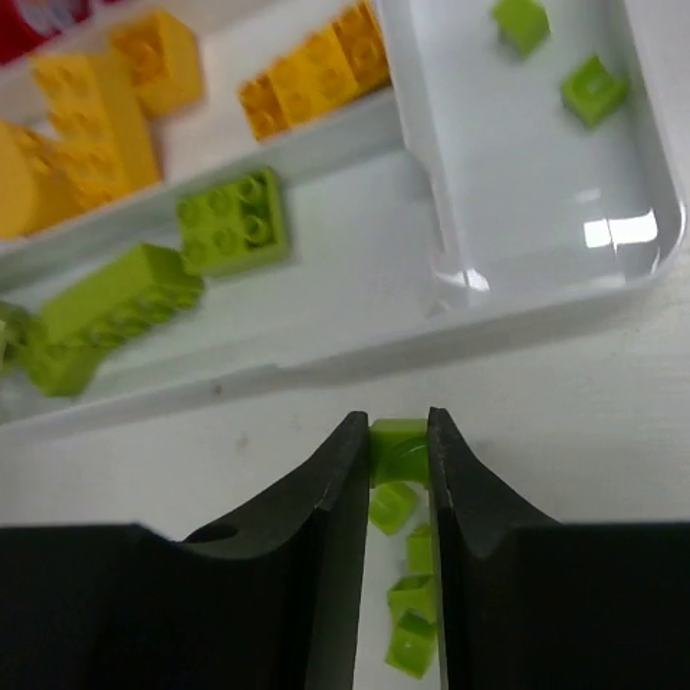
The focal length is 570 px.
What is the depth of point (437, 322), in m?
0.177
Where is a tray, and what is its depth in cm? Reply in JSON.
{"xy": [453, 204], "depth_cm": 21.7}
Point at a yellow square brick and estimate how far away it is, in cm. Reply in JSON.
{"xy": [95, 114], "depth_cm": 22.7}
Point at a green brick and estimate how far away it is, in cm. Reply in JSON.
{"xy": [233, 226], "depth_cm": 22.6}
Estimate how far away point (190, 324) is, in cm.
25.9
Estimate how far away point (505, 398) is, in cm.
21.2
